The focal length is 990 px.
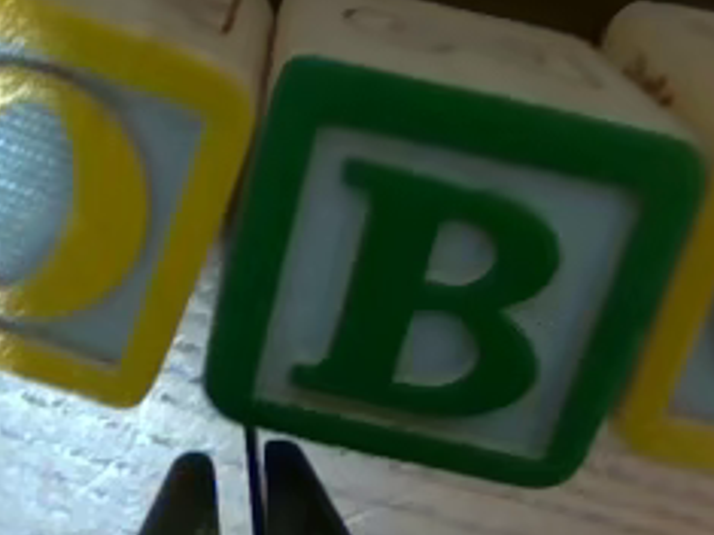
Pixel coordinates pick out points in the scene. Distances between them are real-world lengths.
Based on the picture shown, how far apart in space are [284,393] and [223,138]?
0.021 meters

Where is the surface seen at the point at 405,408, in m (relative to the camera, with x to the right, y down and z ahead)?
(0.003, 0.010, 0.077)

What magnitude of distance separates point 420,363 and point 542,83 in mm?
22

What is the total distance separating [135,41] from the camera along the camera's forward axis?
2.52 inches

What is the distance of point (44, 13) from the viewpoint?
0.063 meters

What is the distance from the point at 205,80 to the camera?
6.5 centimetres

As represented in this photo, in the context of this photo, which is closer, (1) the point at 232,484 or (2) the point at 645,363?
(2) the point at 645,363

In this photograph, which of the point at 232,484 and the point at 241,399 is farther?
the point at 232,484

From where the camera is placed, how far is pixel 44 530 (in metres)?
0.120

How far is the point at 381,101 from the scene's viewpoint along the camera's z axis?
0.219ft

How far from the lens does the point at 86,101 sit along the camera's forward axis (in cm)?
6.5

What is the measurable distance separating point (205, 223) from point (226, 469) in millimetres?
54

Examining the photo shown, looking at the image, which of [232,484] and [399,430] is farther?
[232,484]

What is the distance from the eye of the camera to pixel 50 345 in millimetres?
74

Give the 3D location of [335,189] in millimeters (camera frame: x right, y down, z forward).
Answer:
(-2, -5, 69)

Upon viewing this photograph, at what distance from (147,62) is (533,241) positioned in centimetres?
2.9

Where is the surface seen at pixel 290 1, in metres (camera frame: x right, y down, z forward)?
(-0.006, -0.023, 0.084)

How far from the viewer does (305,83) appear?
6.6 centimetres

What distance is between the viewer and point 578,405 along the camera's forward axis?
0.077 meters

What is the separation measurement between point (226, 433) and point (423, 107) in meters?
0.060

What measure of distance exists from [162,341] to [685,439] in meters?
0.040
